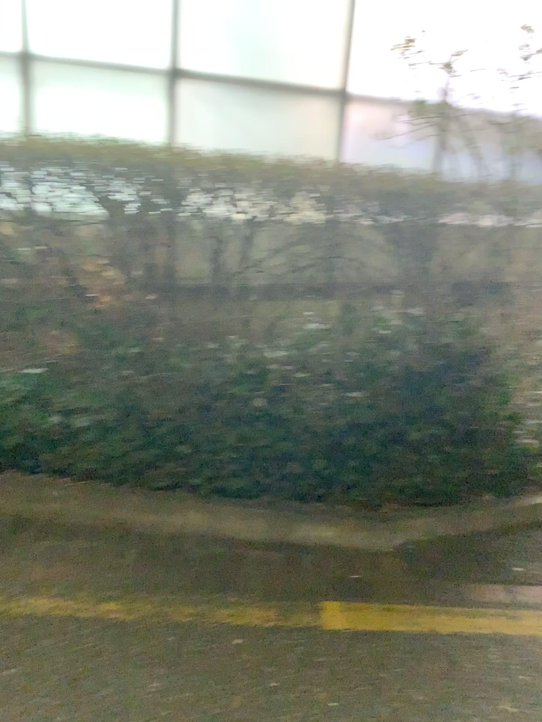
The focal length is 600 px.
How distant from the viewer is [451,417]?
8.29 feet

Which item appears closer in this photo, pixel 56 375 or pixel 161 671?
pixel 161 671

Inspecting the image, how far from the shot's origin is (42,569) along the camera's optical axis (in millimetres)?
2227

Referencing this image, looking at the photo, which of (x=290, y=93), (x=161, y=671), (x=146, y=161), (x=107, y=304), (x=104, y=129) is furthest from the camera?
(x=290, y=93)

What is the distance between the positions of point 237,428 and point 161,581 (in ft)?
2.19

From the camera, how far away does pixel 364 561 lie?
8.02 feet

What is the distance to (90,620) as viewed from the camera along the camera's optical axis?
201 cm

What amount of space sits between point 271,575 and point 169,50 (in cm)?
266

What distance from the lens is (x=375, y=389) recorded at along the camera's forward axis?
8.07 ft

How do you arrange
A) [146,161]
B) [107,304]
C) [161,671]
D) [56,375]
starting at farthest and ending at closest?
[56,375]
[107,304]
[146,161]
[161,671]

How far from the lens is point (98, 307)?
2.39 meters

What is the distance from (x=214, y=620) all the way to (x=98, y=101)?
8.48 ft

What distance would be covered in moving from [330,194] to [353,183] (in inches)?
3.6

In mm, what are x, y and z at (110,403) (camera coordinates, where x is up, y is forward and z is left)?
(-216, 2576, 686)

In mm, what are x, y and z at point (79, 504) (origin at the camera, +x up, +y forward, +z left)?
(-657, 2598, 826)

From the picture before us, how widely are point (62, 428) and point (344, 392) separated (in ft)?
4.11

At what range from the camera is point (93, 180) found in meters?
2.17

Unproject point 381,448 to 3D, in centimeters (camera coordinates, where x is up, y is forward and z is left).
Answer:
(-41, 255, -47)

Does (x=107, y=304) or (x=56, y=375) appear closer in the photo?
(x=107, y=304)

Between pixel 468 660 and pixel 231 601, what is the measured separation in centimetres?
83

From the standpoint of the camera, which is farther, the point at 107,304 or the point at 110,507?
the point at 110,507

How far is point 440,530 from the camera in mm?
2619

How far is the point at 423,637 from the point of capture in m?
2.09
